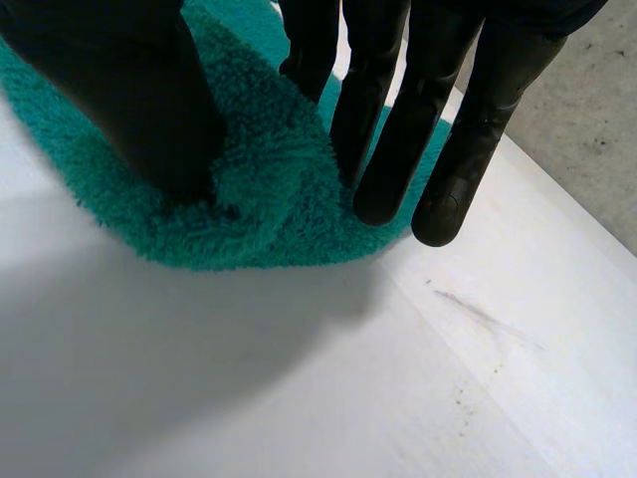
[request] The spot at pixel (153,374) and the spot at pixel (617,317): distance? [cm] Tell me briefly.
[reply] About 36.4 centimeters, straight-line.
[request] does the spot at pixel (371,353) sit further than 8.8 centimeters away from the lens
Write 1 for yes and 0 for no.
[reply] 1
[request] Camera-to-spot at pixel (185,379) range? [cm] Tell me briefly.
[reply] About 10.4 centimeters from the camera.
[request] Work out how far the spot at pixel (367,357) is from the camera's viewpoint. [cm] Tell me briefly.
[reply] 14.2 centimeters, roughly.
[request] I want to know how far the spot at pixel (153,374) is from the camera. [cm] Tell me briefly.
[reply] About 10.1 centimeters from the camera.
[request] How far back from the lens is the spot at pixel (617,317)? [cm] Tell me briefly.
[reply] Somewhere near 31.9 centimeters.
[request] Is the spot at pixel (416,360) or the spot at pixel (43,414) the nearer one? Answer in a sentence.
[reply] It's the spot at pixel (43,414).
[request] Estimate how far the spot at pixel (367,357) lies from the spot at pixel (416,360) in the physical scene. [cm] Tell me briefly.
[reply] roughly 2.5 centimeters
